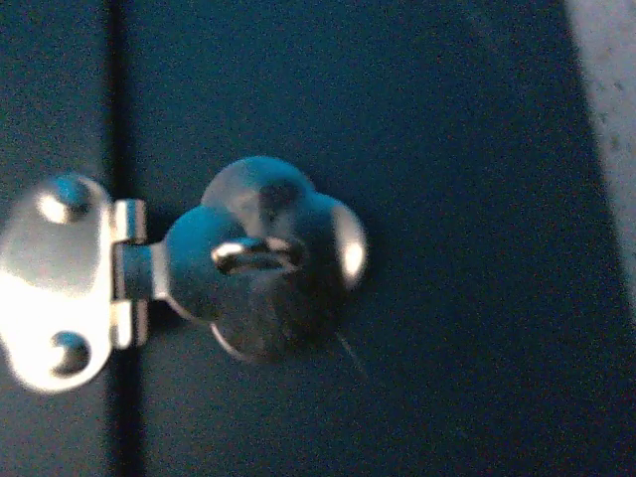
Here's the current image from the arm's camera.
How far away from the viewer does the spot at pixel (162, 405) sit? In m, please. 0.088
